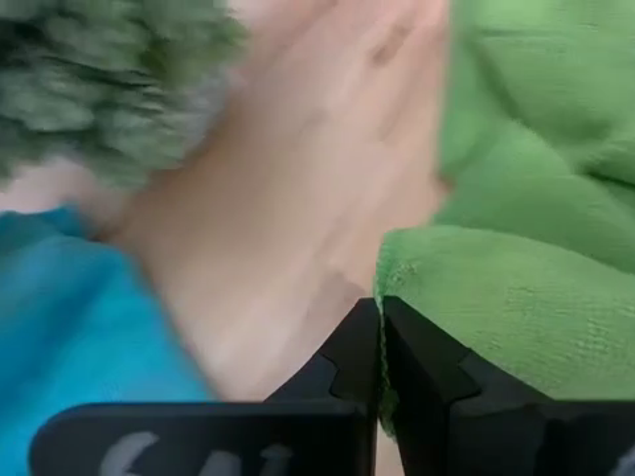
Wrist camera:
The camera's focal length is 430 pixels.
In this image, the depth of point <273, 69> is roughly 8.9 inches.
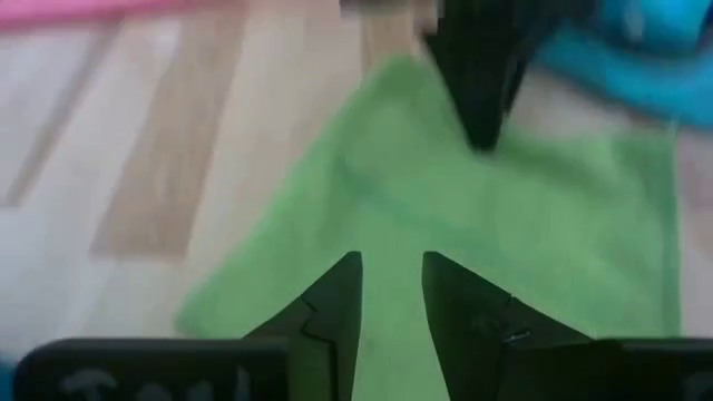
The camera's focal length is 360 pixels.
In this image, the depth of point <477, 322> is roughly 2.7 inches.
